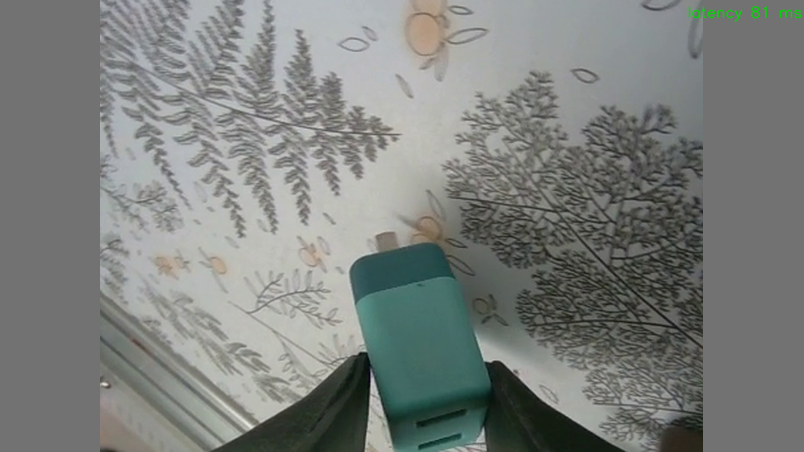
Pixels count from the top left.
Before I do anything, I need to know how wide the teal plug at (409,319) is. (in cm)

2.6 centimeters.

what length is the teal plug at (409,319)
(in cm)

5.5 centimeters.

